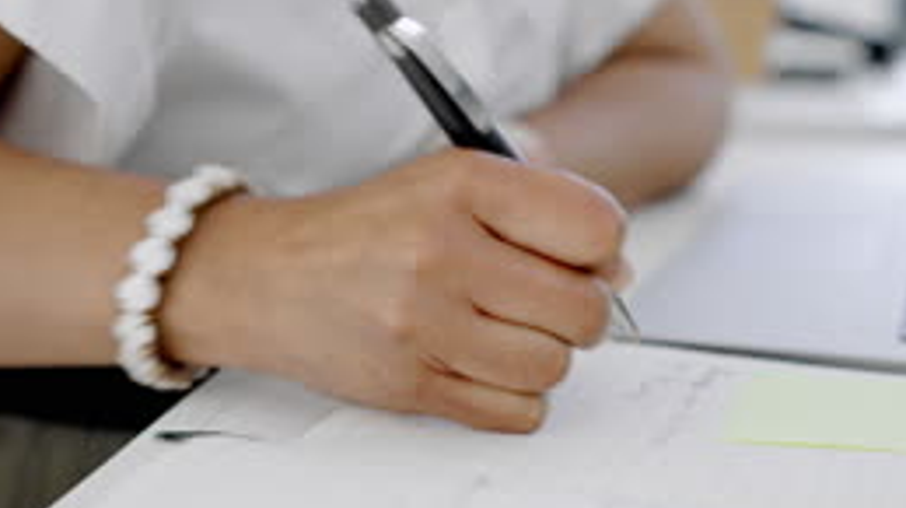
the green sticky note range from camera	47.8 centimetres
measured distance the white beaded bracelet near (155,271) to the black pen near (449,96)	8.9 centimetres
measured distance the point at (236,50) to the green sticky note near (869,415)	23.2 centimetres
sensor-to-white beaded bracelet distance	45.7 centimetres
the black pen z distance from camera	45.4 centimetres
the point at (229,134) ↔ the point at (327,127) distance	3.6 centimetres
